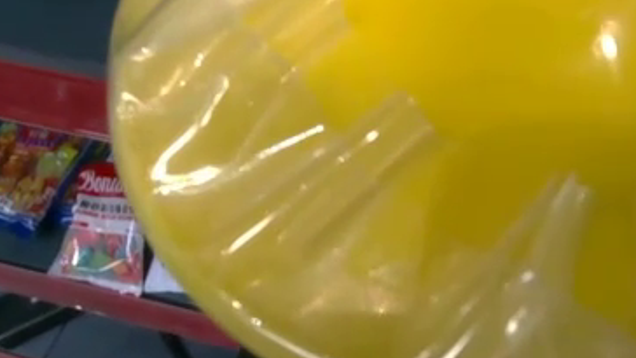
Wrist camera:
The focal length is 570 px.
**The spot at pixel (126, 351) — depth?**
114.9 cm

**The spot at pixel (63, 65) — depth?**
38.3 cm

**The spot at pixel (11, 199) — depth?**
83.7 cm

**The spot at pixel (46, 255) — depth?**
81.0 cm

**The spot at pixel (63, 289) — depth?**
79.9 cm

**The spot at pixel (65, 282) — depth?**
79.2 cm

